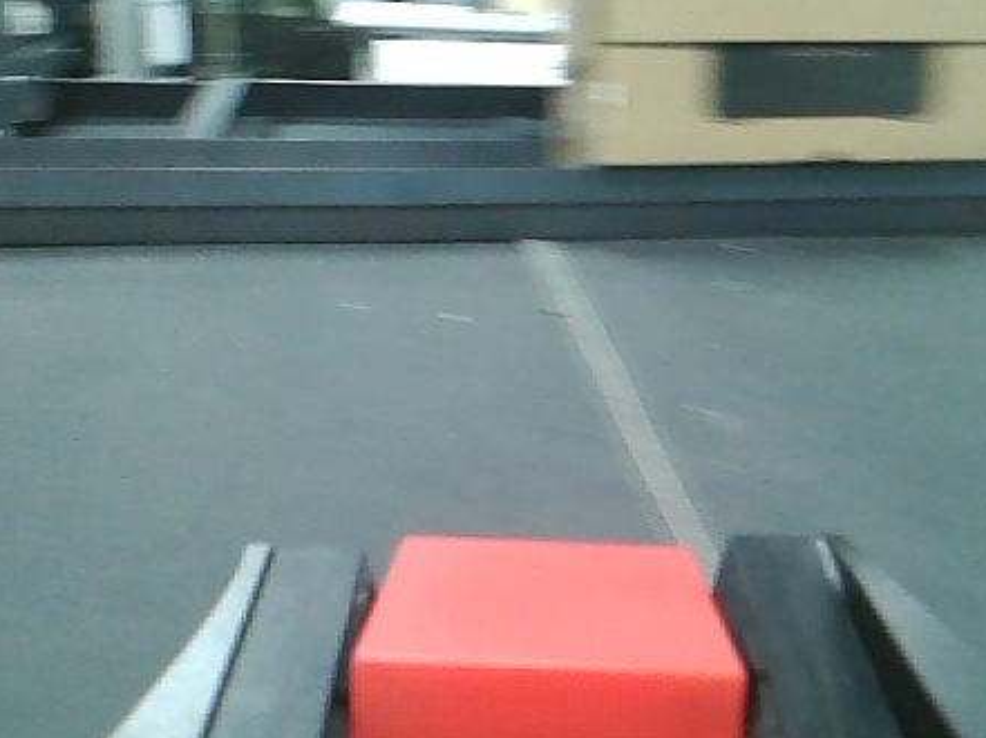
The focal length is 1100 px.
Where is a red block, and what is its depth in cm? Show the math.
Position in the image: (548, 687)
Edges: (352, 712), (743, 712)
Span in pixels = 743 - 352 = 391 px
Physical span ≈ 3.2 cm
Depth = focal length × physical span / span in pixels = 1100 × 3.2 / 391 = 9.0 cm
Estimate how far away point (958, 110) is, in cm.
111.8
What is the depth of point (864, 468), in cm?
72.3
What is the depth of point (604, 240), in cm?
111.5
